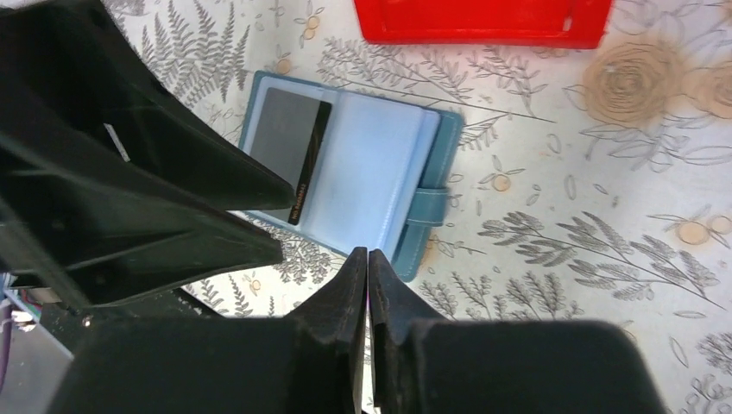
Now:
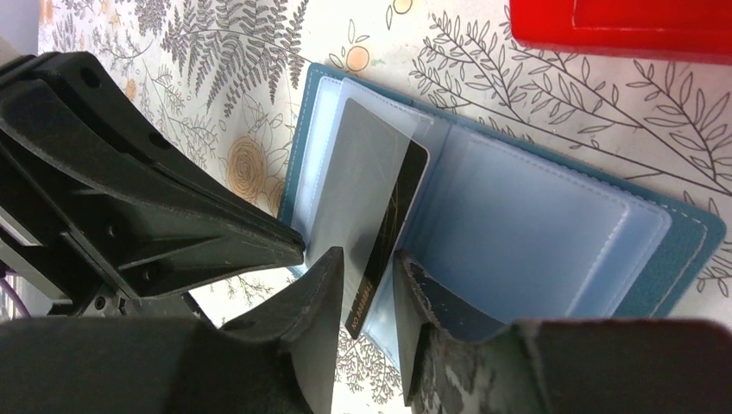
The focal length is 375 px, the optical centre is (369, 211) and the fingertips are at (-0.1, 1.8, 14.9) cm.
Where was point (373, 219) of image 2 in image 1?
[299, 150]
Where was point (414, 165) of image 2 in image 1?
[324, 112]
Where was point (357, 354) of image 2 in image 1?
[300, 255]
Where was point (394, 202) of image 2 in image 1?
[314, 139]
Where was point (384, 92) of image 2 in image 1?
[302, 83]
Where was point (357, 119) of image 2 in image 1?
[278, 98]
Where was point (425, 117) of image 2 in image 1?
[327, 90]
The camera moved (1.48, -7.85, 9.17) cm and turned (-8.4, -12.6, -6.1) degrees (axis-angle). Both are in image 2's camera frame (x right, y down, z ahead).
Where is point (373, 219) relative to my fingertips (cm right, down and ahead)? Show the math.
Same point in image 1: (299, 150)
Lens distortion: small
Without the rotation = (299, 150) rotated by (8.4, 12.6, 6.1) degrees = (391, 90)
Parallax in y = 90 - 219 = -129 px
Pixels from centre = 90 - 211 = -121 px
Depth = (focal length * move down - pixels from centre * move ahead) / parallax = (375 * (-7.85) - (-121) * 9.17) / (-129) = (-2943.75 - (-1109.57)) / (-129) = -1834.18 / (-129) = 14.2 cm
Right of the camera = (x - centre x) * depth / focal length = (373 - 369) * 14.2 / 375 = 0.2 cm
Down from the camera = (y - centre y) * depth / focal length = (219 - 211) * 14.2 / 375 = 0.3 cm
From the fingertips = (right, down, depth) - fingertips = (0.2, 0.3, 14.2) - (-0.1, 1.8, 14.9) = (0.3, -1.5, -0.7) cm
Is that point where the fingertips would close? maybe
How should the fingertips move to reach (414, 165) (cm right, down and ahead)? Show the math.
Same point in image 1: (324, 112)
Lens distortion: small
Without the rotation = (324, 112) rotated by (8.4, 12.6, 6.1) degrees = (421, 50)
Parallax in y = 50 - 165 = -115 px
Pixels from centre = 50 - 211 = -161 px
Depth = (focal length * move down - pixels from centre * move ahead) / parallax = (375 * (-7.85) - (-161) * 9.17) / (-115) = (-2943.75 - (-1476.37)) / (-115) = -1467.38 / (-115) = 12.8 cm
Right of the camera = (x - centre x) * depth / focal length = (414 - 369) * 12.8 / 375 = 1.5 cm
Down from the camera = (y - centre y) * depth / focal length = (165 - 211) * 12.8 / 375 = -1.6 cm
From the fingertips = (right, down, depth) - fingertips = (1.5, -1.6, 12.8) - (-0.1, 1.8, 14.9) = (1.6, -3.4, -2.1) cm
Is that point where the fingertips would close? no
